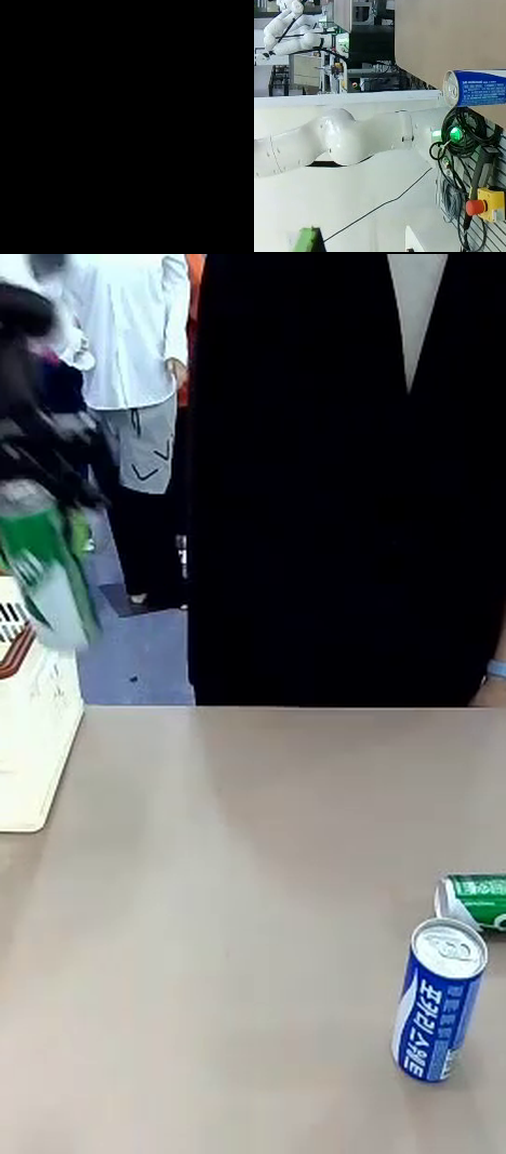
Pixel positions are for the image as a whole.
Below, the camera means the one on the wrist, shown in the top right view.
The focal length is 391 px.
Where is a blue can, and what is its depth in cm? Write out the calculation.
Position in the image: (489, 89)
Edges: (488, 70), (489, 105)
Apparent span = √((489 - 488)² + (105 - 70)²) = 35 px
True span ≈ 4.9 cm
Depth = focal length × true span / apparent span = 391 × 4.9 / 35 = 54.7 cm
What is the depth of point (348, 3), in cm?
298.3
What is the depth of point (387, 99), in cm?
210.7
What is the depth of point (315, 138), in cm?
104.1
